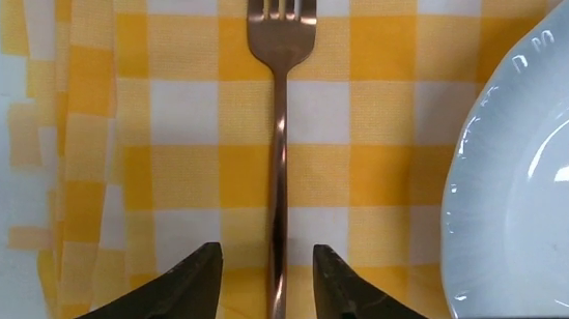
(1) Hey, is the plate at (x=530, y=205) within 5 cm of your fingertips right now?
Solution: no
